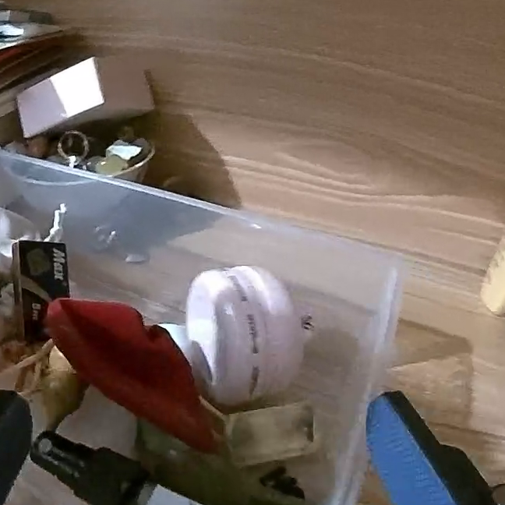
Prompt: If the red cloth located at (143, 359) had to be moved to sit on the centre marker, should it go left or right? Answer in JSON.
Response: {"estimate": "right"}

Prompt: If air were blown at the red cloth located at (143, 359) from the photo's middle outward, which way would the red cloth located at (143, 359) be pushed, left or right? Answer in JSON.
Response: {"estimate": "left"}

